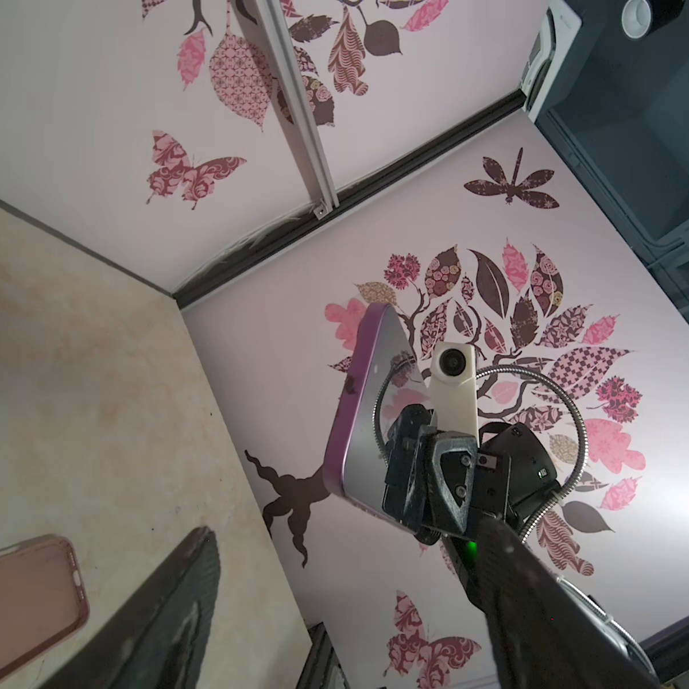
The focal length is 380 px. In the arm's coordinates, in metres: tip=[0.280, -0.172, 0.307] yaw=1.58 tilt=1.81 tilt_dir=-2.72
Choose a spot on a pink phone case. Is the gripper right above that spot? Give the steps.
Pink phone case: pixel (0, 606)
Going straight down, the gripper lands: left of the picture
Offset right in the picture ≈ -0.011 m, after correcting for the viewing angle (in raw pixels, the point is right of the landing spot)
Offset up in the picture ≈ 0.194 m
Picture right, in the arm's axes = (cos(yaw), sin(yaw)) = (cos(1.58), sin(1.58)) = (-0.009, 1.000)
Picture up, in the arm's axes = (-sin(yaw), cos(yaw)) = (-1.000, -0.009)
Move = offset right * picture right + offset up * picture up = -0.011 * (-0.009, 1.000) + 0.194 * (-1.000, -0.009) = (-0.194, -0.013) m
Target = tip + move = (0.280, -0.172) + (-0.194, -0.013) = (0.086, -0.185) m
Length of the move = sqrt((-0.194)^2 + (-0.013)^2) = 0.194 m
Lined up (within 0.02 m)? 0.194 >= 0.02, so no
